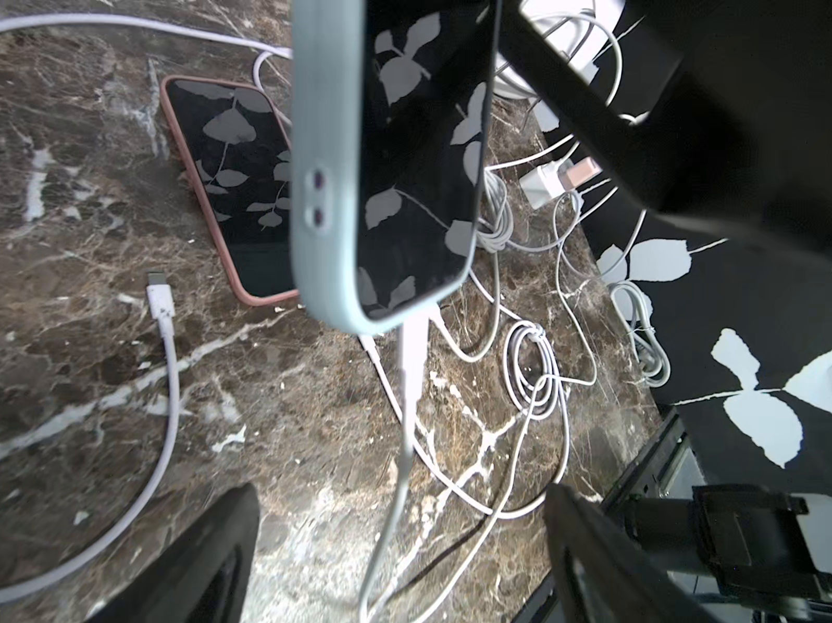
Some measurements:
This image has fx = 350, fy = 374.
Using the camera on my hand, how far up or down is the pink-cased phone from where I point?
The TCP, moving up or down in the tool frame to center on the pink-cased phone, needs to go 0.047 metres up.
What's the left-right separation from the fingertips to the pink-cased phone?
I need to move sideways to line up with the pink-cased phone, and the move is 0.107 metres left.
how far is the pink-cased phone in front of gripper along the direction its pointing
The fingertips would draw even with the pink-cased phone after a forward move of 0.171 metres.
